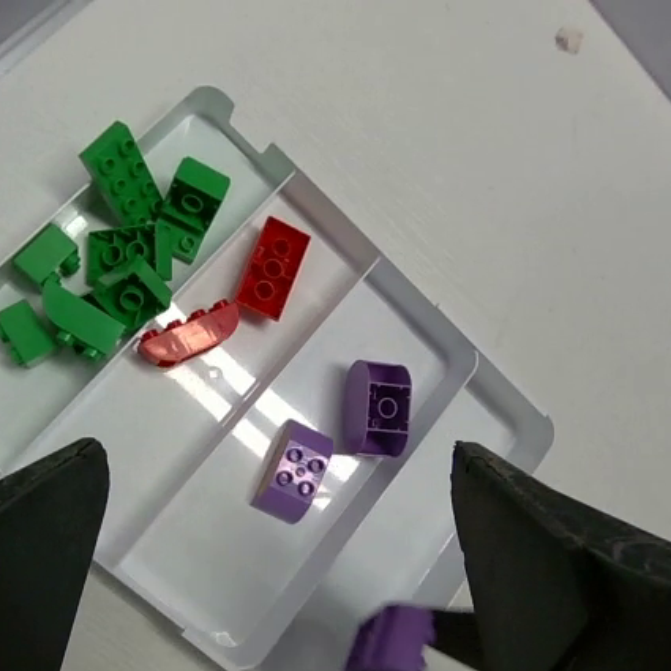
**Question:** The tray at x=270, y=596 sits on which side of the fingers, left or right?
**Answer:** Left.

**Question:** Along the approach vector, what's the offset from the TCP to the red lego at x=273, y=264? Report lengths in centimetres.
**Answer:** About 23.8 centimeters.

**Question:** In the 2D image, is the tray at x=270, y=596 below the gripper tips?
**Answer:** Yes.

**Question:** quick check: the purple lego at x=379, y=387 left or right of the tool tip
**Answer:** Right.

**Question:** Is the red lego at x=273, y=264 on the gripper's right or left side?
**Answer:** Left.

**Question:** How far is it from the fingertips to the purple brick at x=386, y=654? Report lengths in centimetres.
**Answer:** About 16.4 centimeters.

